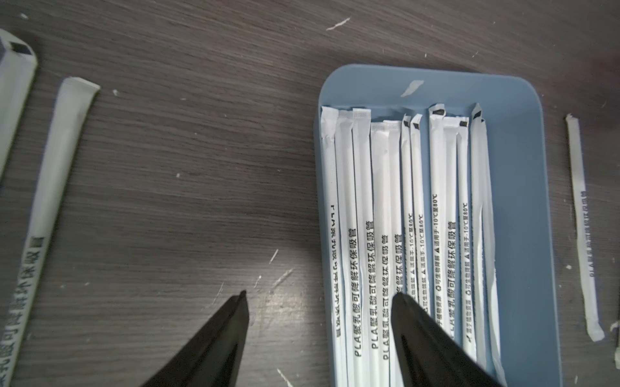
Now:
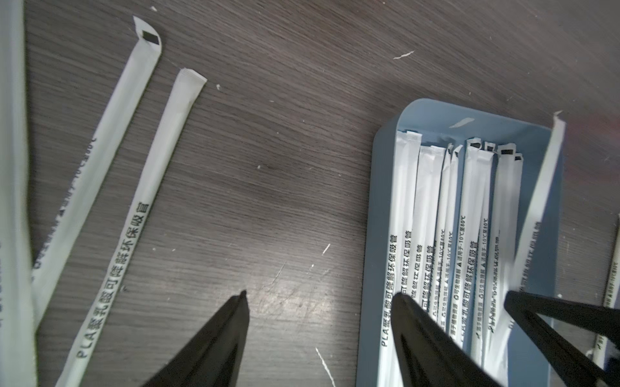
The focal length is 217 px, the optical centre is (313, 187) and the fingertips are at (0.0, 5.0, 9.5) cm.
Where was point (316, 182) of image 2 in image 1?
[252, 182]
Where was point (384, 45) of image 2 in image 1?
[312, 17]
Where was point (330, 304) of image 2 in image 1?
[288, 317]
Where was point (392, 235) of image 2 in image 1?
[350, 228]
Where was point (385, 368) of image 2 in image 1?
[362, 379]
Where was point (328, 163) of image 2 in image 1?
[263, 158]
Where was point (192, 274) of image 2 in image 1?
[113, 307]
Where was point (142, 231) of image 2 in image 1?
[43, 269]
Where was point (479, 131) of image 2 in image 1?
[438, 95]
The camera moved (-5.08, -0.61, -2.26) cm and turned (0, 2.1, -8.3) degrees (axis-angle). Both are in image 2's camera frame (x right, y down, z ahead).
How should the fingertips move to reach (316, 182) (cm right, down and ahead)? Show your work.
Match in image 1: (252, 182)
Lens distortion: small
With the camera's turn undone = (252, 182) rotated by (0, -2.1, 8.3) degrees = (245, 173)
Shift in x = 245 - 316 = -71 px
Pixels from centre = 245 - 313 = -68 px
Depth = (focal length · move right - pixels from centre · move ahead) / shift = (217 · (-5.08) - (-68) · (-2.26)) / (-71) = (-1102.36 - 153.68) / (-71) = -1256.04 / (-71) = 17.7 cm
Right of the camera = (x - centre x) · depth / focal length = (316 - 313) · 17.7 / 217 = 0.2 cm
Down from the camera = (y - centre y) · depth / focal length = (182 - 187) · 17.7 / 217 = -0.4 cm
Offset = (right, down, depth) - fingertips = (0.2, -0.4, 17.7) - (0.0, 5.0, 9.5) = (0.2, -5.4, 8.2) cm
Would closing now pinch that exact spot? no
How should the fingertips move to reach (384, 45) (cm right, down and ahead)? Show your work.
Match in image 1: (312, 17)
Lens distortion: small
With the camera's turn undone = (312, 17) rotated by (0, -2.1, 8.3) degrees = (329, 18)
Shift in x = 329 - 384 = -55 px
Pixels from centre = 329 - 313 = 16 px
Depth = (focal length · move right - pixels from centre · move ahead) / shift = (217 · (-5.08) - 16 · (-2.26)) / (-55) = (-1102.36 - (-36.16)) / (-55) = -1066.2 / (-55) = 19.4 cm
Right of the camera ≈ 6.3 cm
Down from the camera ≈ -11.9 cm
Offset = (right, down, depth) - fingertips = (6.3, -11.9, 19.4) - (0.0, 5.0, 9.5) = (6.3, -16.9, 9.9) cm
Would closing now pinch that exact spot? no
